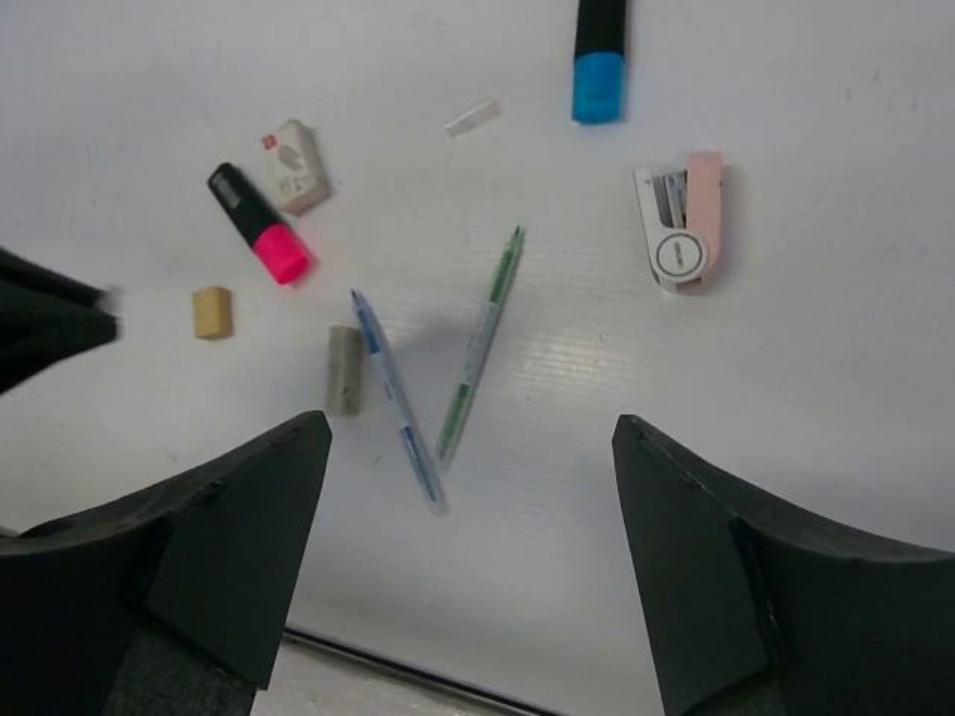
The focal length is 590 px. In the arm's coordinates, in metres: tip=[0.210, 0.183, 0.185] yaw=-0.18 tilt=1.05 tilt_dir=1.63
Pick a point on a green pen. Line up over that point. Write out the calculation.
Green pen: at (479, 346)
Spot straight below the gripper: (606, 431)
Gap right in the picture ~ -0.069 m
Gap up in the picture ~ 0.047 m
Picture right, in the arm's axes = (cos(yaw), sin(yaw)) = (cos(-0.18), sin(-0.18)) = (0.984, -0.179)
Picture up, in the arm's axes = (-sin(yaw), cos(yaw)) = (0.179, 0.984)
Move = gap right * picture right + gap up * picture up = -0.069 * (0.984, -0.179) + 0.047 * (0.179, 0.984) = (-0.059, 0.059) m
Goal = tip + move = (0.210, 0.183) + (-0.059, 0.059) = (0.151, 0.242) m
Distance to move = sqrt((-0.059)**2 + 0.059**2) = 0.083 m
Lined up before the move (within 0.02 m)? 0.083 >= 0.02, so no
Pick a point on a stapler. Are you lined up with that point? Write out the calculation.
Stapler: at (681, 220)
Spot straight below the gripper: (606, 431)
Gap right in the picture ~ 0.043 m
Gap up in the picture ~ 0.100 m
Picture right, in the arm's axes = (cos(yaw), sin(yaw)) = (cos(-0.18), sin(-0.18)) = (0.984, -0.179)
Picture up, in the arm's axes = (-sin(yaw), cos(yaw)) = (0.179, 0.984)
Move = gap right * picture right + gap up * picture up = 0.043 * (0.984, -0.179) + 0.100 * (0.179, 0.984) = (0.060, 0.091) m
Goal = tip + move = (0.210, 0.183) + (0.060, 0.091) = (0.270, 0.274) m
Distance to move = sqrt(0.060**2 + 0.091**2) = 0.109 m
Lined up (within 0.02 m)? 0.109 >= 0.02, so no
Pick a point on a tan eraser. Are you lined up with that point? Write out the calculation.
Tan eraser: at (211, 302)
Spot straight below the gripper: (606, 431)
Gap right in the picture ~ -0.257 m
Gap up in the picture ~ 0.085 m
Picture right, in the arm's axes = (cos(yaw), sin(yaw)) = (cos(-0.18), sin(-0.18)) = (0.984, -0.179)
Picture up, in the arm's axes = (-sin(yaw), cos(yaw)) = (0.179, 0.984)
Move = gap right * picture right + gap up * picture up = -0.257 * (0.984, -0.179) + 0.085 * (0.179, 0.984) = (-0.238, 0.130) m
Goal = tip + move = (0.210, 0.183) + (-0.238, 0.130) = (-0.028, 0.313) m
Distance to move = sqrt((-0.238)**2 + 0.130**2) = 0.271 m
Lined up (within 0.02 m)? 0.271 >= 0.02, so no
